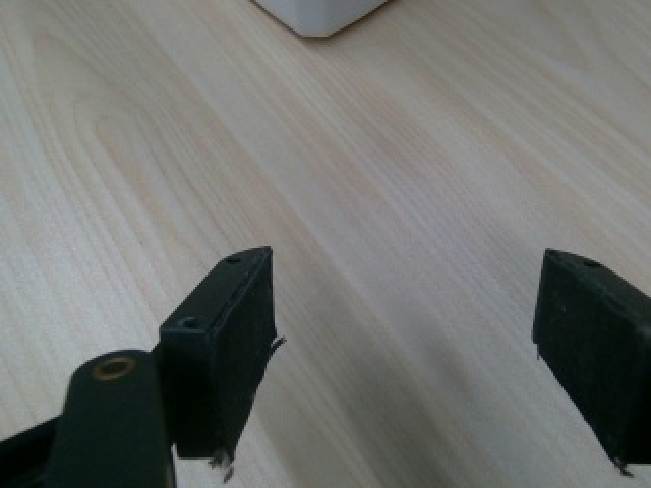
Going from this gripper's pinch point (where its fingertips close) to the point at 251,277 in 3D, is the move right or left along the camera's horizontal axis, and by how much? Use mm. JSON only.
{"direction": "left", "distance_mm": 32}

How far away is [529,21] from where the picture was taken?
0.18 m

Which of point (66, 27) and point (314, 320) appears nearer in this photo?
point (314, 320)

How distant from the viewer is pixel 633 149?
0.16 meters

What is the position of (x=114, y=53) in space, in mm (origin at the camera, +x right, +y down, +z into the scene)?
(-82, -74, 179)

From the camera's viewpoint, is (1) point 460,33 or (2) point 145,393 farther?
(1) point 460,33

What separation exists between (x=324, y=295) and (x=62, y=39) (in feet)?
0.49

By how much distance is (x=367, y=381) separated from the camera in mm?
130

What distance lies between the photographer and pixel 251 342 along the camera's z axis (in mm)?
84

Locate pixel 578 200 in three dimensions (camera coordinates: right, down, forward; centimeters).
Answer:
(9.0, -1.6, 15.0)

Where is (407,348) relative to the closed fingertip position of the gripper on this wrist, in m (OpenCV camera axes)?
(0.007, 0.023, 0.021)

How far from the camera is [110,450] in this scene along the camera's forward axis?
5.3 cm

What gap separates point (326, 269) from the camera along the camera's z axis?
0.469ft

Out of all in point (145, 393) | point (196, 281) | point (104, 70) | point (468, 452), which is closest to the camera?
point (145, 393)

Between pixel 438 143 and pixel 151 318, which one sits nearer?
pixel 151 318

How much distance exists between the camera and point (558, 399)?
0.410 feet

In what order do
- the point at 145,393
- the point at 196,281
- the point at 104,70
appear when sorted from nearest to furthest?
the point at 145,393 → the point at 196,281 → the point at 104,70

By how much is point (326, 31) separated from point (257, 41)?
2.8 centimetres

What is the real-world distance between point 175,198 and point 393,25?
0.369ft

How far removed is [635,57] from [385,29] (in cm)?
10.5

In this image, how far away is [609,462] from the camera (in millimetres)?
118

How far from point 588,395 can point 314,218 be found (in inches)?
3.81

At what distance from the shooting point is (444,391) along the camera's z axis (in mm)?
127

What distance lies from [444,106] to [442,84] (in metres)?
0.01

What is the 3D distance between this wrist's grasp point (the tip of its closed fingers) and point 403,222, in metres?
0.04

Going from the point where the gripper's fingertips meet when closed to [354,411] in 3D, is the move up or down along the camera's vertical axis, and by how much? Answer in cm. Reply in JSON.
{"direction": "down", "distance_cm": 4.0}

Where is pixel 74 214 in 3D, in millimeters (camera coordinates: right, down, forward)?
(-83, -10, 153)
